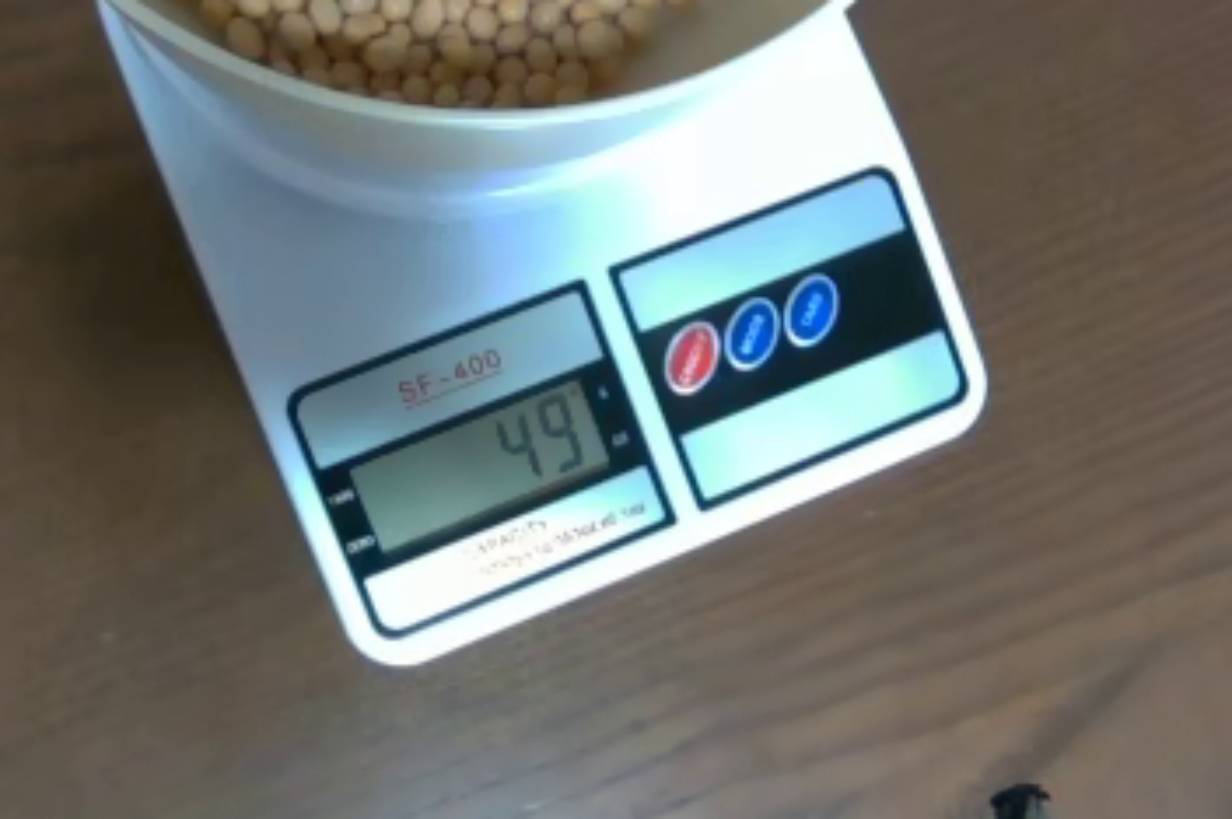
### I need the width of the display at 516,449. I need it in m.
0.019

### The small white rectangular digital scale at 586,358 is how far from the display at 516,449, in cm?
2.5

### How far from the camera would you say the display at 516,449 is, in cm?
24.3

